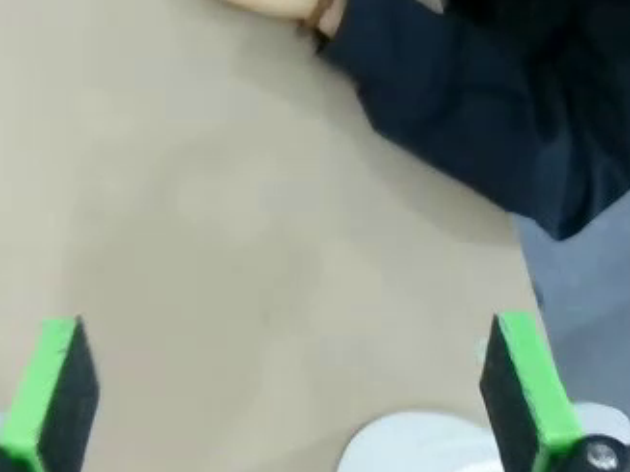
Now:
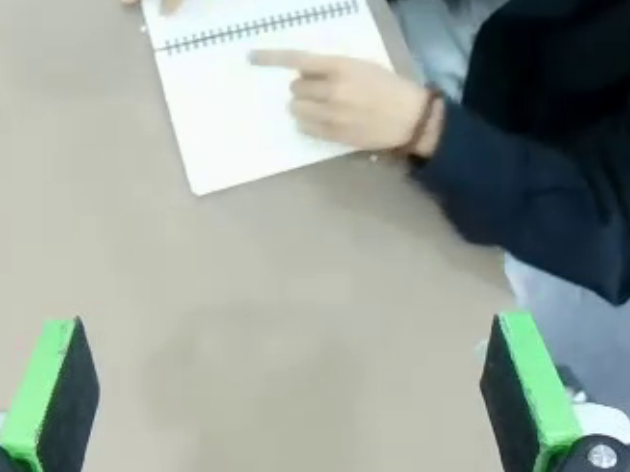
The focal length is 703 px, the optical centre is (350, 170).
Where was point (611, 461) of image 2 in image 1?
on the gripper
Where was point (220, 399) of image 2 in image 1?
[128, 240]
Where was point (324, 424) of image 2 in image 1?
[250, 275]
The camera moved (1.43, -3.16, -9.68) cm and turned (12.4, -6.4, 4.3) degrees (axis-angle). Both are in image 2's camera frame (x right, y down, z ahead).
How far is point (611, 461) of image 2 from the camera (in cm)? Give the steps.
Same point in image 1: it moves with the camera, so can't triangulate
Depth by eye ≈ 9.0 cm
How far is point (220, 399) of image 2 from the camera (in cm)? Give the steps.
Same point in image 1: (128, 240)
Lens distortion: too large to triangulate
Depth by eye ≈ 54.1 cm
